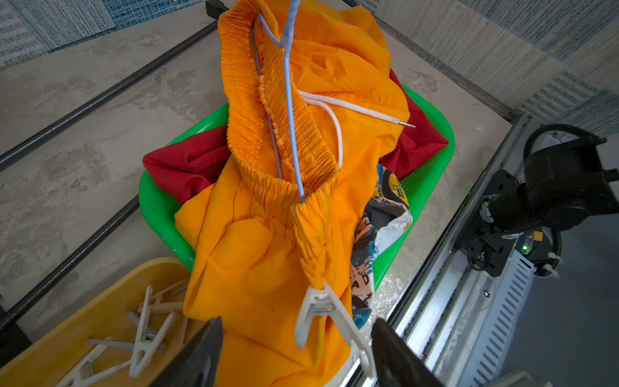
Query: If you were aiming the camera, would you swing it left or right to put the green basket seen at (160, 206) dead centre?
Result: left
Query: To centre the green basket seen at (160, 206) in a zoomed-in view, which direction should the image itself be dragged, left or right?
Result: right
